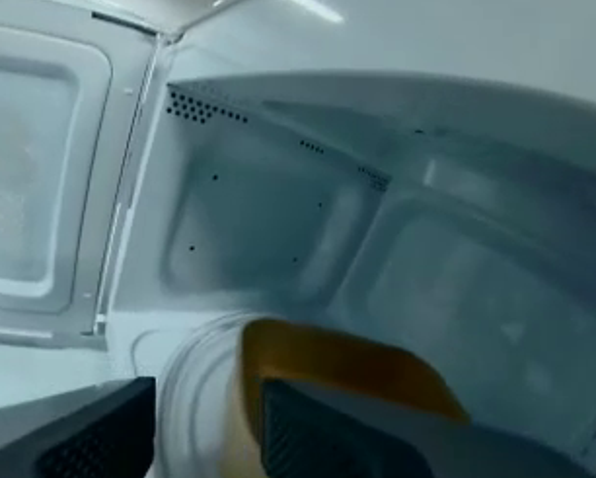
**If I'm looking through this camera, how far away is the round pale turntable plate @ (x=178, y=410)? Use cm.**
The range from the camera to the round pale turntable plate @ (x=178, y=410) is 15.1 centimeters.

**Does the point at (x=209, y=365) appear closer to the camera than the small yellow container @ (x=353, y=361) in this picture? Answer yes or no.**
Yes

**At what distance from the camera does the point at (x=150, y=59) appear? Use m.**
From where the picture was taken, the point at (x=150, y=59) is about 0.144 meters away.

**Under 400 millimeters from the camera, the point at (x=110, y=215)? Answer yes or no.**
Yes

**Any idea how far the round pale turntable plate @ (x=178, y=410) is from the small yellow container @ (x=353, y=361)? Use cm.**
The 3D distance between the round pale turntable plate @ (x=178, y=410) and the small yellow container @ (x=353, y=361) comes to 13.9 centimeters.

